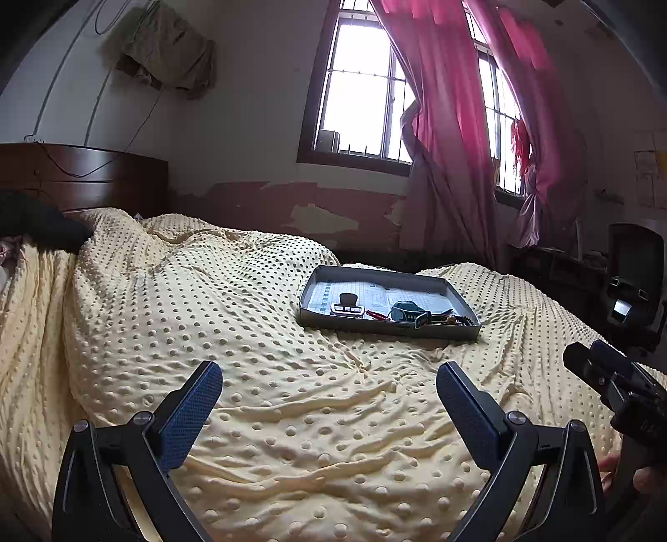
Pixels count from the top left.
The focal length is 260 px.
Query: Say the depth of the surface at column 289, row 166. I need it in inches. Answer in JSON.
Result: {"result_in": 52.3}
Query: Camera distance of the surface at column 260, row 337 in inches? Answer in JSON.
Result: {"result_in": 12.7}
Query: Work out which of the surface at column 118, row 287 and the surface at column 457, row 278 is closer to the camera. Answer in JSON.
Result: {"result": "surface at column 118, row 287"}
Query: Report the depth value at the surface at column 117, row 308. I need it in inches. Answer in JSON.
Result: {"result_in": 11.6}
